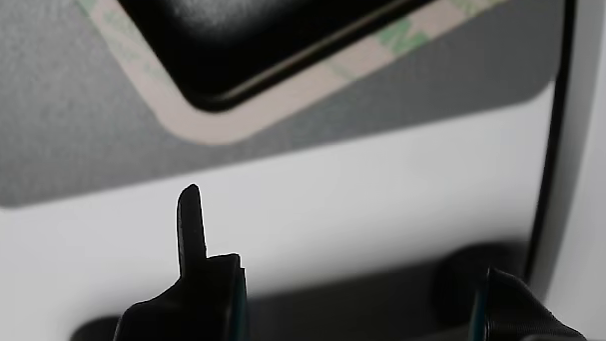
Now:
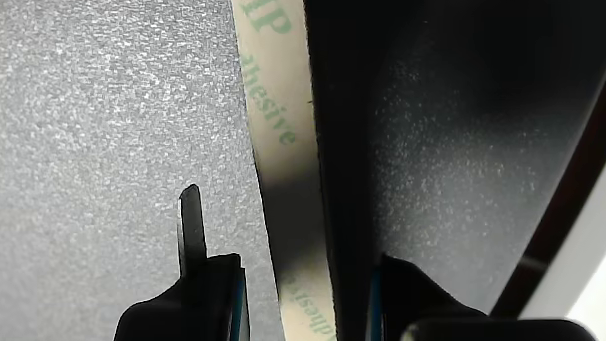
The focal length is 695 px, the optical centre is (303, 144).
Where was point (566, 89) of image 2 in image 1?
out of view
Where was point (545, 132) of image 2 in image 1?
out of view
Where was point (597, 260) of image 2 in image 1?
out of view
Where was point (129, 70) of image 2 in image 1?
out of view
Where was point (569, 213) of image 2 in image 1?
out of view
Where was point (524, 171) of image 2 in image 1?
out of view
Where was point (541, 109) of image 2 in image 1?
out of view
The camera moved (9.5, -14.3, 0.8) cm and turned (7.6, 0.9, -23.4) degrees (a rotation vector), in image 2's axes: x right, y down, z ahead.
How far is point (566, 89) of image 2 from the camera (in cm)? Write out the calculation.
Same point in image 1: out of view, so can't triangulate
Depth by eye ≈ 14.0 cm
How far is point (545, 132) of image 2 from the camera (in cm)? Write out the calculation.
Same point in image 1: out of view, so can't triangulate
Depth by eye ≈ 14.6 cm
